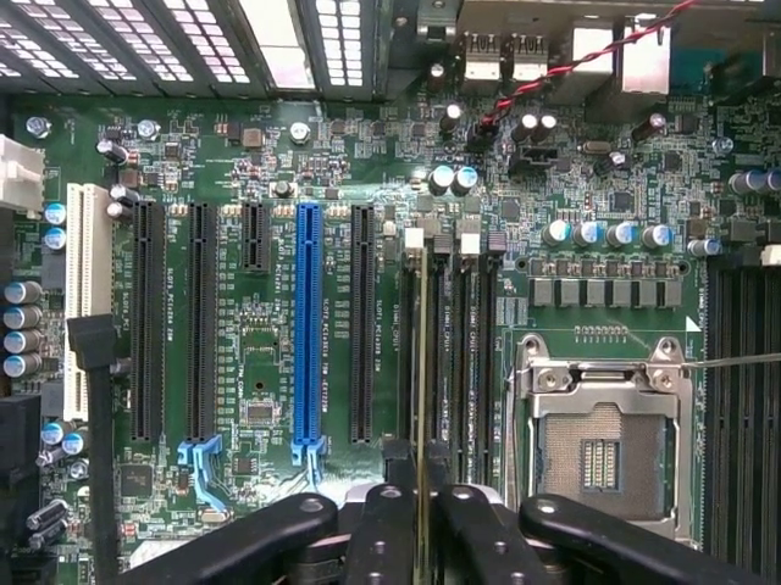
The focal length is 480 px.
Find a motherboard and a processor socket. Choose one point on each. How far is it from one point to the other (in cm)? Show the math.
Motherboard: at (332, 283), depth ≈ 18.9 cm
Processor socket: at (608, 423), depth ≈ 19.0 cm
Offset in the image plane ≈ 12.3 cm
Depth offset = 19.0 - 18.9 = 0.1 cm
Distance = sqrt(offset in the image plane^2 + depth offset^2) = sqrt(12.3^2 + 0.1^2) = 12.3 cm
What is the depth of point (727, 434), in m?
0.194
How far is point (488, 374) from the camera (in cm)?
18.9
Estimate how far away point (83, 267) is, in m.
0.172
